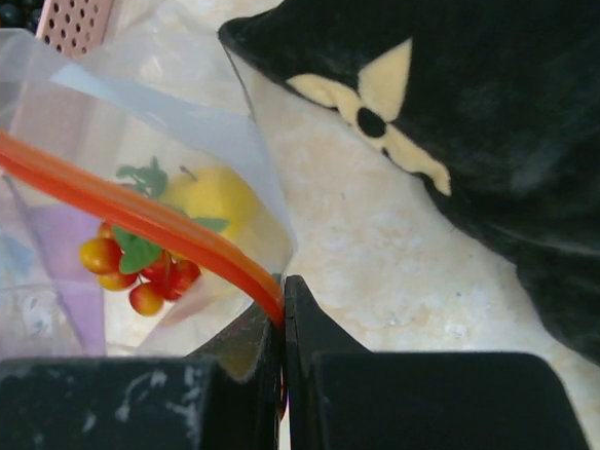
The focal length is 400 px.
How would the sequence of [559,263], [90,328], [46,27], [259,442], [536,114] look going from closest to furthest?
[259,442], [536,114], [559,263], [46,27], [90,328]

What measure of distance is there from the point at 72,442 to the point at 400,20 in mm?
262

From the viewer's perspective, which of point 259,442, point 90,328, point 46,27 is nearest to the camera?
point 259,442

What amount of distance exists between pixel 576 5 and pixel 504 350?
0.263 m

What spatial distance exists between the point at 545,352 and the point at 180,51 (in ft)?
1.442

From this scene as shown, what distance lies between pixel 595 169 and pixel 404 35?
0.425ft

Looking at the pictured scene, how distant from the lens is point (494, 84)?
0.736ft

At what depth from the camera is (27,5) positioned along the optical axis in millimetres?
385

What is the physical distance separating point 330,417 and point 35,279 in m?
0.453

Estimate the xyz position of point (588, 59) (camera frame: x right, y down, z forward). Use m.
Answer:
(0.140, -0.081, 0.195)

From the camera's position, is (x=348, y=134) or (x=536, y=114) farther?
(x=348, y=134)

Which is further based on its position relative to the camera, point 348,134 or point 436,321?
point 348,134

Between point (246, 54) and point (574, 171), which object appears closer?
point (574, 171)

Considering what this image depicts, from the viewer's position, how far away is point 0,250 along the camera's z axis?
391 mm

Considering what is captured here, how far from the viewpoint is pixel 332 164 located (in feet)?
1.231

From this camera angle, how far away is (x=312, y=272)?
369 millimetres

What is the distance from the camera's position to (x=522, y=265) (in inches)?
11.65

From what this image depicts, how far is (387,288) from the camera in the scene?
14.13 inches

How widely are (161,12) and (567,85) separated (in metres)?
0.377

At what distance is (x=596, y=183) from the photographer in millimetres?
214

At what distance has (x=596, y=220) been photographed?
22.2 cm

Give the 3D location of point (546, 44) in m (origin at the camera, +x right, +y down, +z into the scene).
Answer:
(0.124, -0.091, 0.202)

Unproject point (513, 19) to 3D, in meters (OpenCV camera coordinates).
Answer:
(0.110, -0.106, 0.206)
